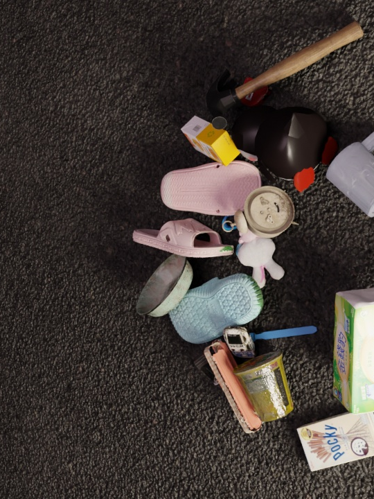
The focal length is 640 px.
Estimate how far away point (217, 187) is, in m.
1.235
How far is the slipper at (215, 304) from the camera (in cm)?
125.1
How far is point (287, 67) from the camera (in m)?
1.131
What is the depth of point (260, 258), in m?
1.200
